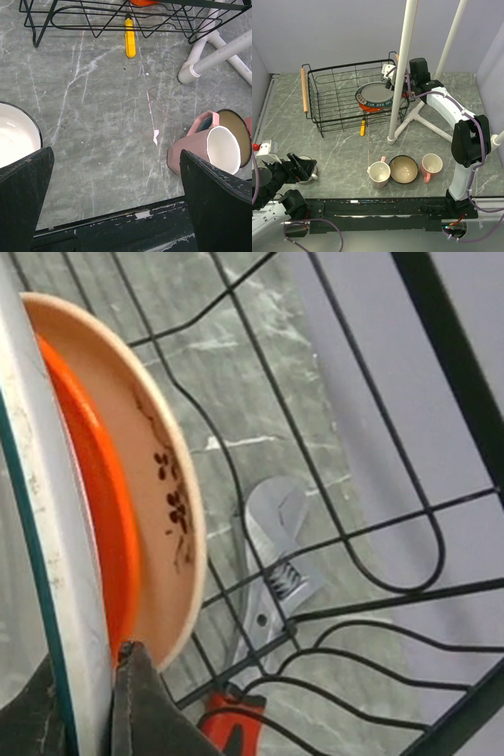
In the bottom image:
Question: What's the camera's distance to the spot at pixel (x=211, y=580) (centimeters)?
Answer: About 38.7 cm

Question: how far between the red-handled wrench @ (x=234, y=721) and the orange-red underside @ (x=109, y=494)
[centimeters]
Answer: About 18.7 cm

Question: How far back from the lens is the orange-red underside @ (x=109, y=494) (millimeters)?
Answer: About 213 mm

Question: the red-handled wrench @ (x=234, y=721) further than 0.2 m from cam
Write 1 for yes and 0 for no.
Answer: 1

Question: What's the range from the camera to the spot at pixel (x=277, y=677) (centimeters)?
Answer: About 39.0 cm

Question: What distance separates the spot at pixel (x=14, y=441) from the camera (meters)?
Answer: About 0.099 m

